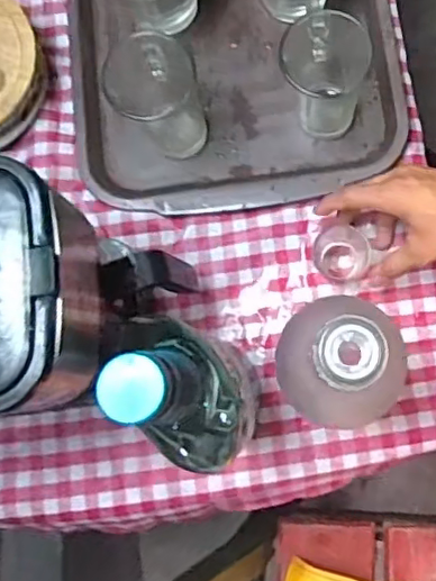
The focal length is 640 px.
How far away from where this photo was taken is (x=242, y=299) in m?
0.58

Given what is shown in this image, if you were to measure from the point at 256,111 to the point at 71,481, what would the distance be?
0.36 metres

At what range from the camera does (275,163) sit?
0.58 meters

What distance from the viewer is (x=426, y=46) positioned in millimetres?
1254

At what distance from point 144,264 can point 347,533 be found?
503 millimetres

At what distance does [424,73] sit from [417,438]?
3.095 ft

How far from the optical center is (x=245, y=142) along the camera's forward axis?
592 mm

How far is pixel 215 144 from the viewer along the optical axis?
0.60 metres

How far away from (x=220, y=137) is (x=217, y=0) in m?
0.14

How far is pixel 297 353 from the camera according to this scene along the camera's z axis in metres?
0.36

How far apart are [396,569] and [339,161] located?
48.9 centimetres

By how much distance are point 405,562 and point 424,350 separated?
34.6 centimetres

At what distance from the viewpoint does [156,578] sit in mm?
1130

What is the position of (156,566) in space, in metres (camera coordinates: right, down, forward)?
(-0.094, 0.452, 1.145)

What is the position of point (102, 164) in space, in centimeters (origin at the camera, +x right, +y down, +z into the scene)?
(-10.2, -11.6, 59.3)

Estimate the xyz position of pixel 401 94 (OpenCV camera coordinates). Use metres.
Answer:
(0.172, -0.184, 0.574)

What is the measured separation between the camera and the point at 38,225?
348 millimetres

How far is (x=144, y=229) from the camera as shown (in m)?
0.59
